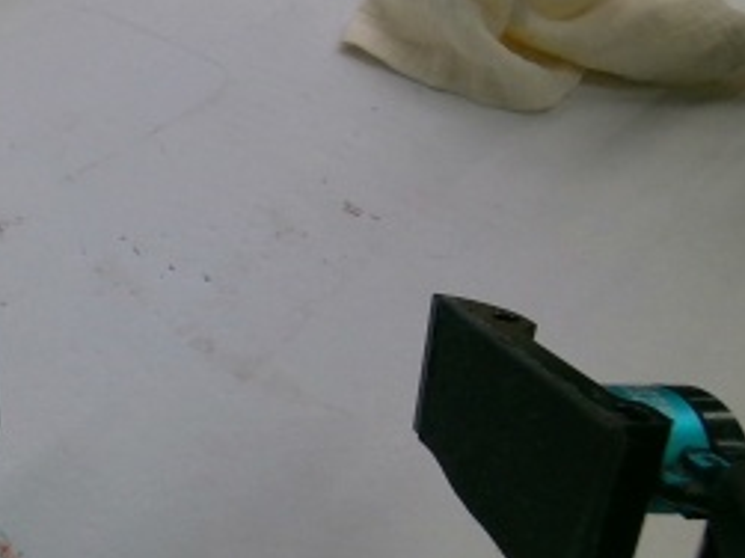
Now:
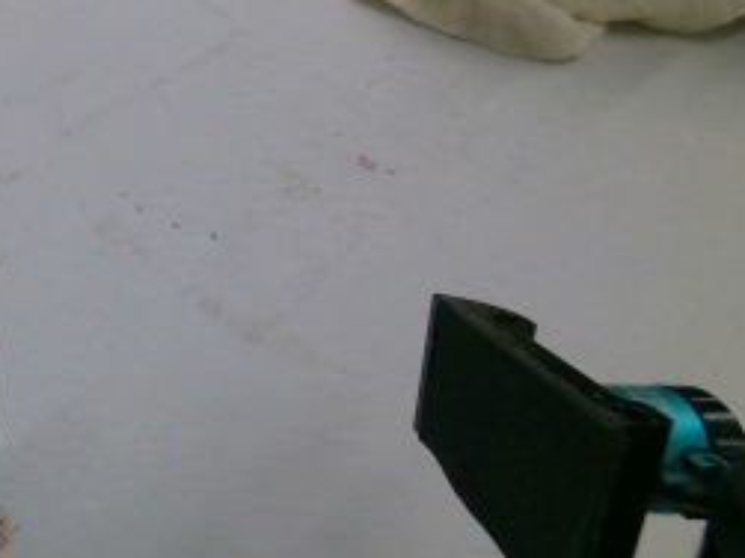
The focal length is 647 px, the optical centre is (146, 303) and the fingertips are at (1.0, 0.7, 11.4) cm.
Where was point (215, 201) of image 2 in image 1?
[209, 244]
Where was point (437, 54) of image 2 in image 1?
[420, 105]
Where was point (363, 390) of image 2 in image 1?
[346, 425]
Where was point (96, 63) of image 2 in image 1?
[97, 112]
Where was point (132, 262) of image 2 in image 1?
[129, 303]
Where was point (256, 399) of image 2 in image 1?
[246, 433]
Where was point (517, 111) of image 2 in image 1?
[495, 159]
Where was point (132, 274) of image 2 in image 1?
[129, 314]
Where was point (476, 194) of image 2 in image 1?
[455, 239]
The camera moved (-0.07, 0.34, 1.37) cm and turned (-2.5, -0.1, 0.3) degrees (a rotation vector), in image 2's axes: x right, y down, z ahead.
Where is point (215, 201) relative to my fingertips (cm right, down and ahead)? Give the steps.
Same point in image 1: (209, 244)
Lens distortion: small
With the camera's turn undone = (209, 244) rotated by (2.5, 0.1, -0.3) degrees = (210, 215)
Parallax in y = 215 - 201 = 14 px
Pixels from centre = 215 - 303 = -88 px
Depth = (focal length * move down - pixels from centre * move ahead) / parallax = (647 * 0.34 - (-88) * 1.37) / 14 = (219.98 - (-120.56)) / 14 = 340.54 / 14 = 24.3 cm
Right of the camera = (x - centre x) * depth / focal length = (215 - 146) * 24.3 / 647 = 2.6 cm
Down from the camera = (y - centre y) * depth / focal length = (201 - 303) * 24.3 / 647 = -3.8 cm
Offset = (right, down, depth) - fingertips = (2.6, -3.8, 24.3) - (1.0, 0.7, 11.4) = (1.6, -4.5, 12.9) cm
Would the fingertips close on that exact spot? no
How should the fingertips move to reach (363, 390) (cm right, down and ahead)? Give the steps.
Same point in image 1: (346, 425)
Lens distortion: small
With the camera's turn undone = (346, 425) rotated by (2.5, 0.1, -0.3) degrees = (346, 395)
Parallax in x = 346 - 363 = -17 px
Pixels from centre = 346 - 146 = 200 px
Depth = (focal length * move right - pixels from centre * move ahead) / parallax = (647 * (-0.07) - 200 * 1.37) / (-17) = (-45.29 - 274) / (-17) = -319.29 / (-17) = 18.8 cm
Right of the camera = (x - centre x) * depth / focal length = (363 - 146) * 18.8 / 647 = 6.3 cm
Down from the camera = (y - centre y) * depth / focal length = (390 - 303) * 18.8 / 647 = 2.5 cm
Offset = (right, down, depth) - fingertips = (6.3, 2.5, 18.8) - (1.0, 0.7, 11.4) = (5.3, 1.8, 7.4) cm
Would the fingertips close on that exact spot? no
